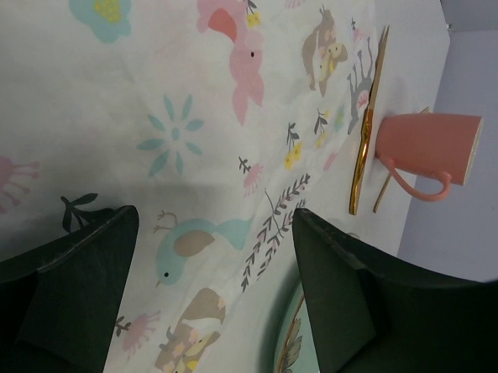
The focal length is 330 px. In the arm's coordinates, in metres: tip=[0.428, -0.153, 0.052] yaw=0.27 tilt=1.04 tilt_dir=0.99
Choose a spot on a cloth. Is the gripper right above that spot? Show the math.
Cloth: pixel (195, 97)
Going straight down, the gripper lands at: (179, 202)
Gap right in the image ≈ 0.011 m
Gap up in the image ≈ 0.051 m
Image right, in the arm's axes = (cos(yaw), sin(yaw)) = (cos(0.27), sin(0.27)) = (0.964, 0.267)
Image up, in the arm's axes = (-sin(yaw), cos(yaw)) = (-0.267, 0.964)
Move = gap right × image right + gap up × image up = 0.011 × (0.964, 0.267) + 0.051 × (-0.267, 0.964) = (-0.003, 0.052) m
Goal = tip + move = (0.428, -0.153) + (-0.003, 0.052) = (0.425, -0.101) m
Length of the move = √((-0.003)² + 0.052²) = 0.052 m
Lined up (within 0.02 m)? 0.052 ≥ 0.02, so no
